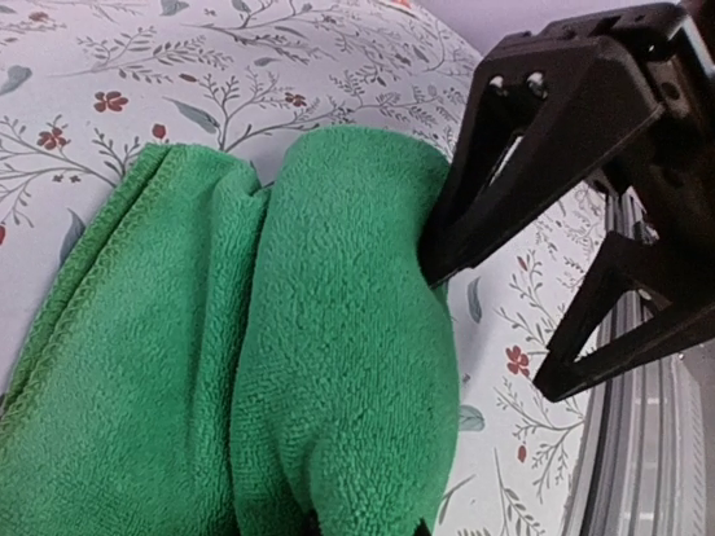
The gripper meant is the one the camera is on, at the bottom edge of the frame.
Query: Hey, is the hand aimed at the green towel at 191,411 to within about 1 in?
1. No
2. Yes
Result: 1
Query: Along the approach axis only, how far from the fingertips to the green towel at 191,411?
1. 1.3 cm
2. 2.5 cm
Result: 2
